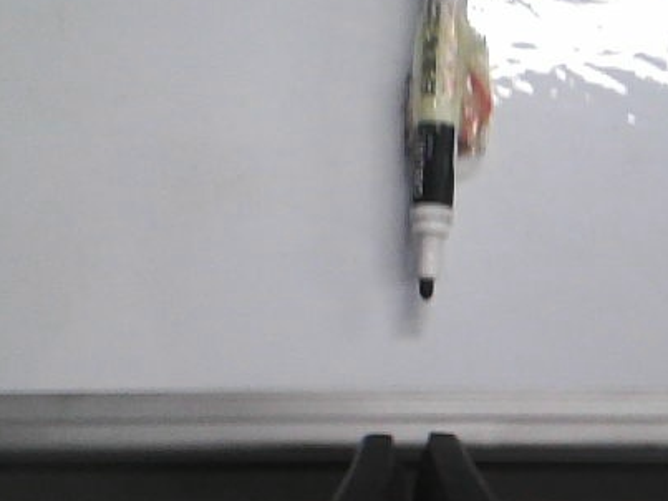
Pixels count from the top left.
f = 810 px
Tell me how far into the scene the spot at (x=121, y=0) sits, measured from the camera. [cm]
31 centimeters
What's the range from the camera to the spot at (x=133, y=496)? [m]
0.29 meters
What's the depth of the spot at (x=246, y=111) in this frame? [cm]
30 centimeters
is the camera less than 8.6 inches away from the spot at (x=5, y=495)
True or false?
false
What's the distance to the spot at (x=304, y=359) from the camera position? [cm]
28 centimeters
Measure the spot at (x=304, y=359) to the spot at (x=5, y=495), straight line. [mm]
113 millimeters
